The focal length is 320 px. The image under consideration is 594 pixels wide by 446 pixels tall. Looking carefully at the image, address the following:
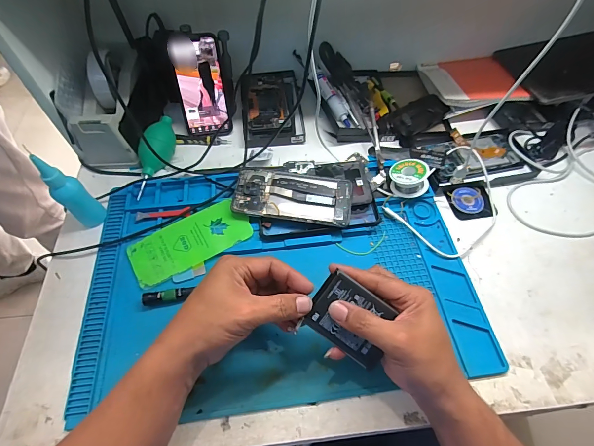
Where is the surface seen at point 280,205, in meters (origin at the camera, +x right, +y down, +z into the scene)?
(-0.023, -0.024, 0.449)

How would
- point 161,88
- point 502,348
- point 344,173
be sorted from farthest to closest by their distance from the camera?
point 161,88 > point 344,173 > point 502,348

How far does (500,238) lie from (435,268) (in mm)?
120

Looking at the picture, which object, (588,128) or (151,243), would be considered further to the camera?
(588,128)

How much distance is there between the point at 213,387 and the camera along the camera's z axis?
35.1 centimetres

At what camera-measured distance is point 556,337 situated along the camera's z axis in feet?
1.29

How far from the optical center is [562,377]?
0.37 metres

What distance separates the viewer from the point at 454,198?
49.1 centimetres

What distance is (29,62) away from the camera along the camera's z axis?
0.39 meters

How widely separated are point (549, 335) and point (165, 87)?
26.41 inches

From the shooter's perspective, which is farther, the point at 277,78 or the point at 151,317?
the point at 277,78

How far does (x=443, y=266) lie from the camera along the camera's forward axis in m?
0.43

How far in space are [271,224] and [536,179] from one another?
1.454 ft

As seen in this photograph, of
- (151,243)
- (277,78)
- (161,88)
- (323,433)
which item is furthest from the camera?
(277,78)

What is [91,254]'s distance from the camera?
43.2 centimetres

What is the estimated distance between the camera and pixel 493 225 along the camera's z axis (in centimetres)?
47.9

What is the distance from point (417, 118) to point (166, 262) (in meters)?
0.48

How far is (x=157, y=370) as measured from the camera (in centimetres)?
27.8

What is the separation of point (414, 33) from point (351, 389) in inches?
24.87

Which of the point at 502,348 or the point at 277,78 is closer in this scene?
the point at 502,348

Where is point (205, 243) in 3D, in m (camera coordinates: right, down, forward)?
(-0.123, 0.027, 0.435)

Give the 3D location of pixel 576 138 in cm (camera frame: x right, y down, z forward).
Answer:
(51.1, -15.4, 59.3)

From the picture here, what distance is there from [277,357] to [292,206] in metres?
0.19
